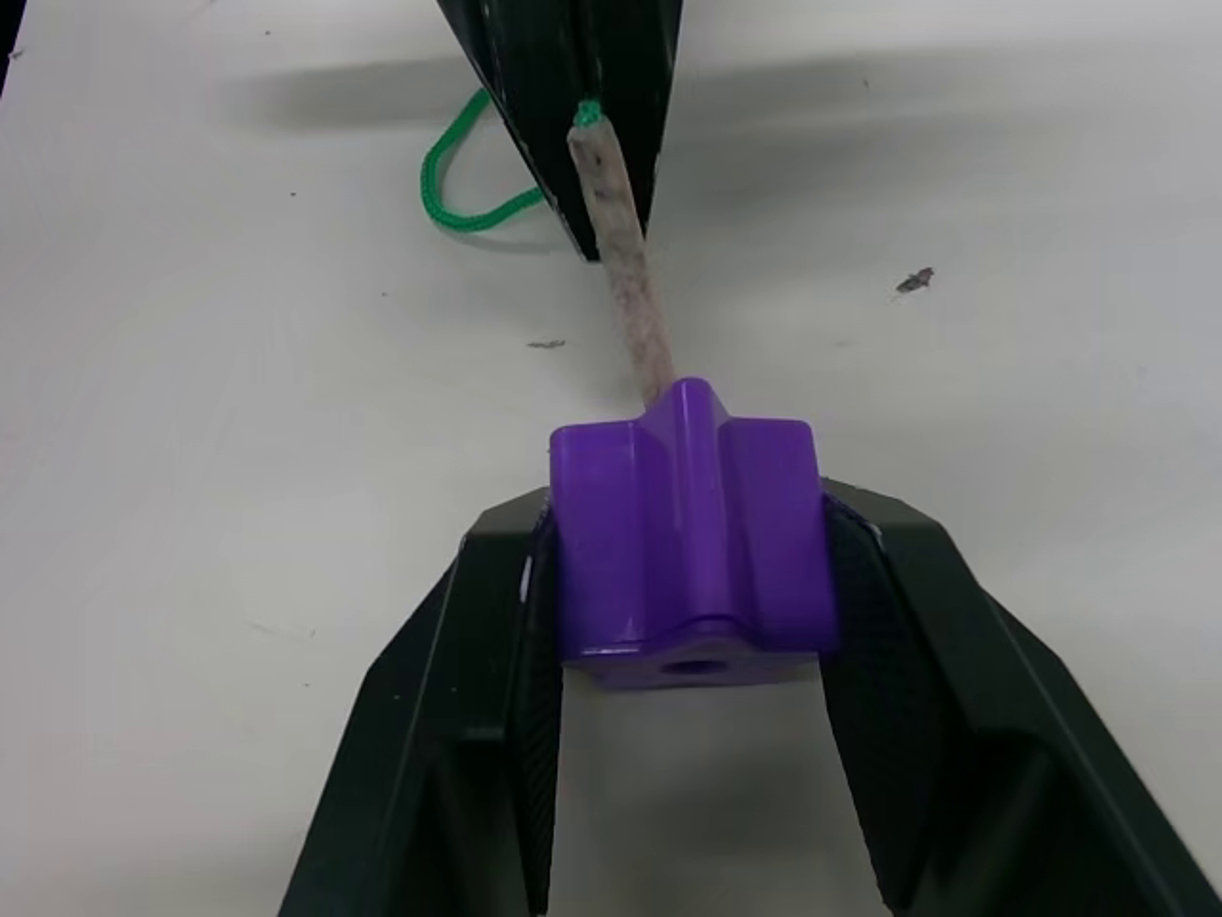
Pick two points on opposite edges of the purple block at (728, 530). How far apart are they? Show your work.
Physical size ≈ 2.9 cm
Opposite edges: (560, 540), (821, 525)
Apparent size = √((821 - 560)² + (540 - 525)²) = 261 px
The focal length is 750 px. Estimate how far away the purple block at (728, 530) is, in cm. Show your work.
Distance from the camera = focal length · physical size / apparent size = 750 · 2.9 / 261 = 8.3 cm
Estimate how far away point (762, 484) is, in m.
0.084
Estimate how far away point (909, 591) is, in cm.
6.7
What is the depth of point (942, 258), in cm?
12.3
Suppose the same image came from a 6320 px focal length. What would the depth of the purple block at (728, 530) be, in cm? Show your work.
Distance from the camera = focal length · physical size / apparent size = 6320 · 2.9 / 261 = 70.2 cm
